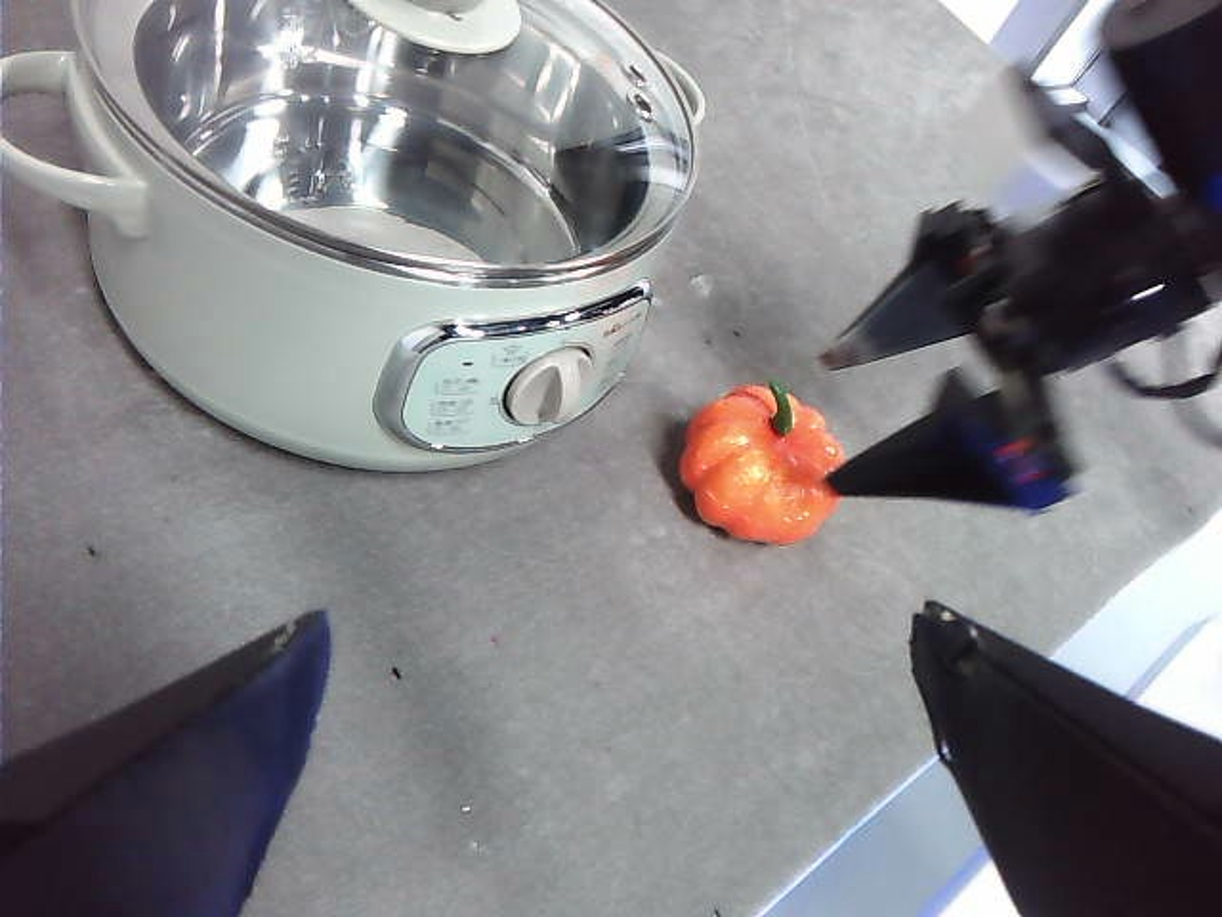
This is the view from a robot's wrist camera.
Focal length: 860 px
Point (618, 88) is 130 mm above the tabletop.
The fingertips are 230 mm off the tabletop.
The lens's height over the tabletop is 346 mm.
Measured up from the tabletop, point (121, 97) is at 142 mm.
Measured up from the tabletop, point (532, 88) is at 106 mm.
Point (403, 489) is 0 mm above the tabletop.
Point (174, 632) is 0 mm above the tabletop.
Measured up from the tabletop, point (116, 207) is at 113 mm.
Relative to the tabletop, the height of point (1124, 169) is 225 mm.
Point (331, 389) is 70 mm above the tabletop.
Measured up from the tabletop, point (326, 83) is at 77 mm.
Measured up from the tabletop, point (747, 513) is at 29 mm.
